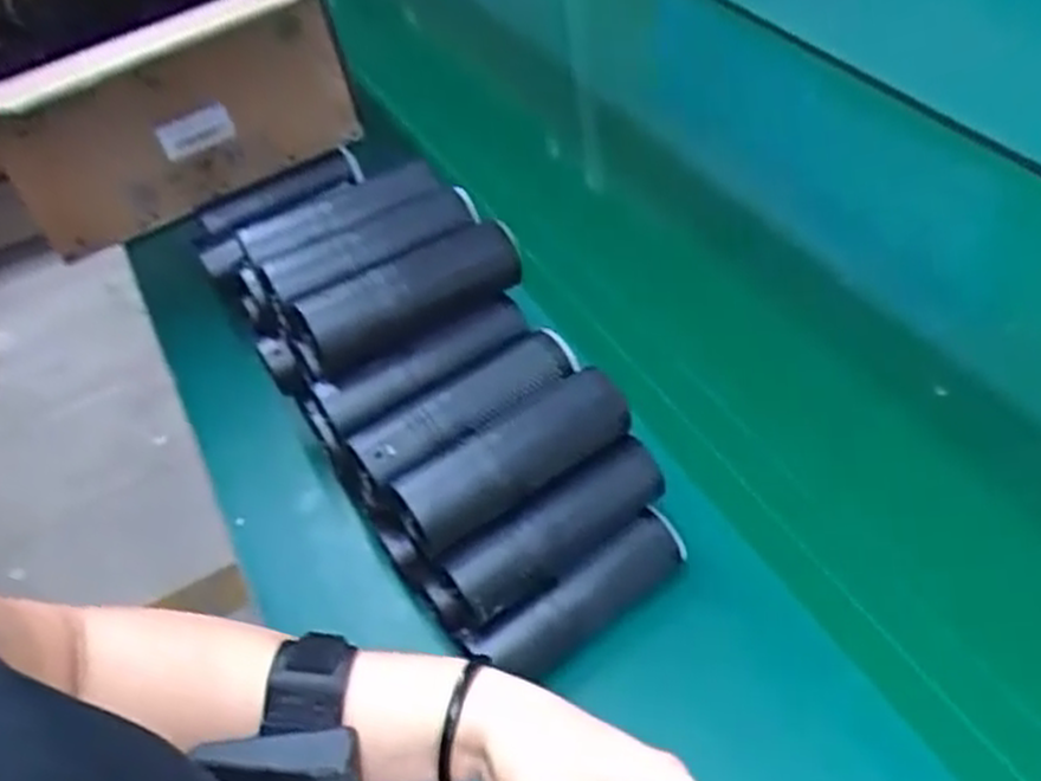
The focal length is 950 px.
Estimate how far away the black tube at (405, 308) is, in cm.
69.1
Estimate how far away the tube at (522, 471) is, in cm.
62.3
